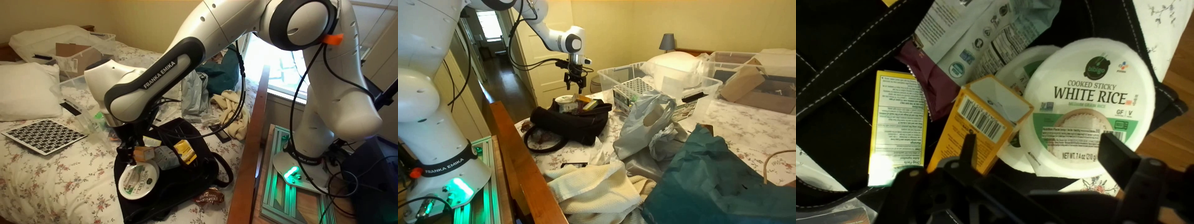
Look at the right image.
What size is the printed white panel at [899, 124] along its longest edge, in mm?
80

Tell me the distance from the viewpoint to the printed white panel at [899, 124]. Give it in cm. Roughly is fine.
21

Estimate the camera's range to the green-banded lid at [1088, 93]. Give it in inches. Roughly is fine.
8

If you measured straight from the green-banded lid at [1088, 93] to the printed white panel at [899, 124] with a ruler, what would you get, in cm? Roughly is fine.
18

